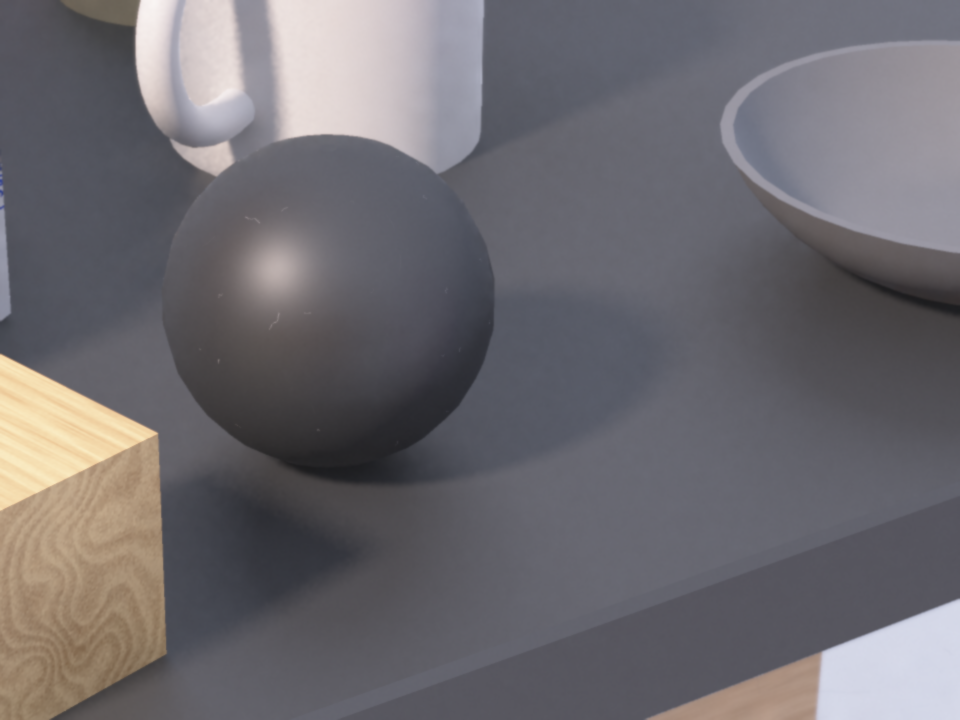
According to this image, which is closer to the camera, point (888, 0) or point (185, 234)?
point (185, 234)

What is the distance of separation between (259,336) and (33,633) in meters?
0.08

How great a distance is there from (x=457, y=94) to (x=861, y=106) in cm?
10.0

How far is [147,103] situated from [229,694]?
193 millimetres

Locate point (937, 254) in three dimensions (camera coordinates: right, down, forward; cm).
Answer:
(9.8, -2.3, 61.1)

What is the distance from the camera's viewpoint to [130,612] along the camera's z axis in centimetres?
50.8

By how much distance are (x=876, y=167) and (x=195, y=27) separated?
0.557ft

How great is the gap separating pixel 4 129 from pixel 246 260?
0.663 ft

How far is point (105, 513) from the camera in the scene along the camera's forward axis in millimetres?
494

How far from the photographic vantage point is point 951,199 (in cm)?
69.0

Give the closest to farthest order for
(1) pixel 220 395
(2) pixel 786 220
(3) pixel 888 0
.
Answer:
1. (1) pixel 220 395
2. (2) pixel 786 220
3. (3) pixel 888 0

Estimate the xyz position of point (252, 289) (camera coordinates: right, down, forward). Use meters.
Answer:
(-0.043, -0.013, 0.541)

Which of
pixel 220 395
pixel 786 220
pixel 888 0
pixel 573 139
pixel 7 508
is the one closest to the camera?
pixel 7 508

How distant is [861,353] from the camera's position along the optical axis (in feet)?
2.06

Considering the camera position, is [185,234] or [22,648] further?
[185,234]

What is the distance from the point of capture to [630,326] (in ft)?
2.09

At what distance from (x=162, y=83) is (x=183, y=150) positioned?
0.196ft

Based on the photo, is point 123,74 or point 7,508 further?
point 123,74

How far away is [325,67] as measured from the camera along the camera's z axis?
2.229 ft

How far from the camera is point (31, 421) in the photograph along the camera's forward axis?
500 millimetres

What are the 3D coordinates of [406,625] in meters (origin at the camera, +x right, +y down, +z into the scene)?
(-0.014, 0.049, 0.529)

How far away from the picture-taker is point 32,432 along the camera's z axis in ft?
1.63

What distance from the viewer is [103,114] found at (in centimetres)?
73.5
